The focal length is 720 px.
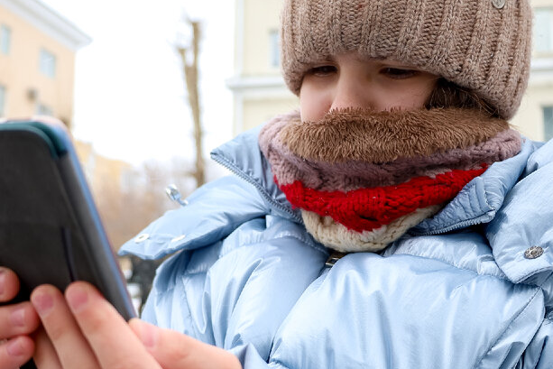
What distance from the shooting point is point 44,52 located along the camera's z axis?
29.6 m

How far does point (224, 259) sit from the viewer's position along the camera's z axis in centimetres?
156

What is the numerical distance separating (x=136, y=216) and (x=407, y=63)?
30.0 m

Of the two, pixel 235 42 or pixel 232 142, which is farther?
pixel 235 42

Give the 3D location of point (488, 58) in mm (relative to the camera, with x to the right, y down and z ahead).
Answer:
(397, -237, 1377)

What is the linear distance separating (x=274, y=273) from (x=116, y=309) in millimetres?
707

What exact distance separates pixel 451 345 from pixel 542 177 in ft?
1.22

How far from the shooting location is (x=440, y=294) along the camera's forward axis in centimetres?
119

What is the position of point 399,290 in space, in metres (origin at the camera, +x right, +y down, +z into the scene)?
(0.20, 0.18, 1.22)

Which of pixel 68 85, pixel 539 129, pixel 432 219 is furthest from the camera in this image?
pixel 68 85

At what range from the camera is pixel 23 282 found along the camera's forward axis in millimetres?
753

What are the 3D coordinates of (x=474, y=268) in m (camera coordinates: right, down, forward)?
(0.33, 0.14, 1.24)

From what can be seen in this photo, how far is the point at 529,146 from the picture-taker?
1.48 metres

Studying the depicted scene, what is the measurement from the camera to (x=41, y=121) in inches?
26.5

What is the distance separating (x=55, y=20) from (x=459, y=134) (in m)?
30.8

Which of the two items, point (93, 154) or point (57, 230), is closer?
point (57, 230)

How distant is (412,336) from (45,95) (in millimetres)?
30240

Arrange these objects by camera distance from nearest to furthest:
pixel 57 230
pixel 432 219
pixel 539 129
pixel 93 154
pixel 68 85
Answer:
pixel 57 230, pixel 432 219, pixel 539 129, pixel 93 154, pixel 68 85

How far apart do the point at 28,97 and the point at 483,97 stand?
1132 inches

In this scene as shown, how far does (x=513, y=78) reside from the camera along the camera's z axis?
1.44 metres

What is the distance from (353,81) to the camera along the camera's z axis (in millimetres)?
1380

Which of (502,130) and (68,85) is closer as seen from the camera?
(502,130)

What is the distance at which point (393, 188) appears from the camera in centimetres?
131
